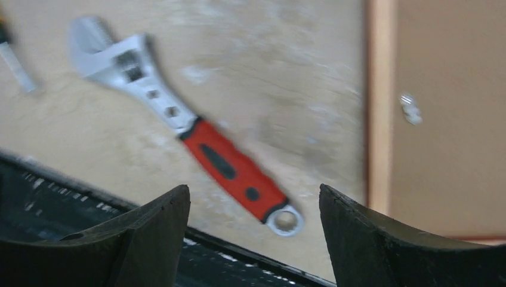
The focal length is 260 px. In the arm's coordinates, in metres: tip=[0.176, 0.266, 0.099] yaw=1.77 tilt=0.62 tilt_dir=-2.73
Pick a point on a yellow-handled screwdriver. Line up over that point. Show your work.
Yellow-handled screwdriver: pixel (25, 81)
Where the gripper would land: (269, 158)
Offset right in the picture: about -0.225 m
Offset up in the picture: about 0.068 m
Picture right, in the arm's axes = (cos(yaw), sin(yaw)) = (cos(1.77), sin(1.77)) = (-0.198, 0.980)
Picture up, in the arm's axes = (-sin(yaw), cos(yaw)) = (-0.980, -0.198)
Move = offset right * picture right + offset up * picture up = -0.225 * (-0.198, 0.980) + 0.068 * (-0.980, -0.198) = (-0.022, -0.234) m
New position = tip + move = (0.176, 0.266) + (-0.022, -0.234) = (0.154, 0.032) m
Length of the move = sqrt((-0.022)^2 + (-0.234)^2) = 0.235 m
Already lined up (within 0.02 m)? 0.235 >= 0.02, so no
